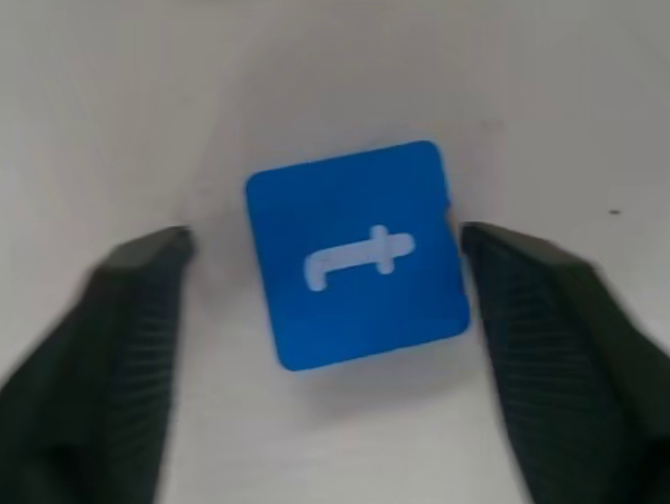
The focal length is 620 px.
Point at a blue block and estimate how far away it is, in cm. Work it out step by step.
Pixel: (351, 233)
Edges: (339, 158), (378, 352)
Size in the image = √((378 − 339)² + (352 − 158)²) = 198 px
Physical size ≈ 3.2 cm
Depth = focal length × physical size ÷ size in the image = 620 × 3.2 ÷ 198 = 10.0 cm
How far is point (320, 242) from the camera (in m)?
0.100
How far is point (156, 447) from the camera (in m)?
0.083
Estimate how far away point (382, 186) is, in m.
0.101
